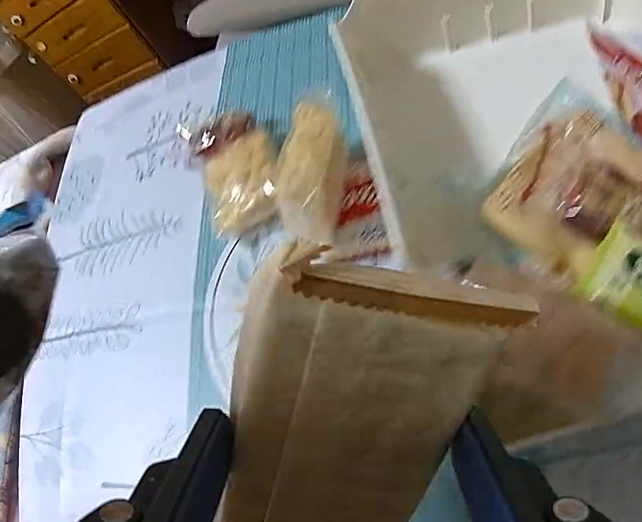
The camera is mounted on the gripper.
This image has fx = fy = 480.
Comparing the spot at 31,327 and the spot at 217,152, the smaller distance from the camera belongs to the spot at 31,327.
The spot at 622,313 is at a depth of 20 cm.
The estimated depth of the spot at 420,156 from the camera is 33 cm.
The spot at 406,83 has a depth from the camera of 37 cm.
Measured point to point, the spot at 31,327 and the spot at 215,251 are 27 cm apart.
From the spot at 111,423 to the spot at 420,156 it is 31 cm.
As far as I can tell, the spot at 215,251 is 37 cm from the camera.
The estimated depth of the spot at 111,423 from the camera is 34 cm.
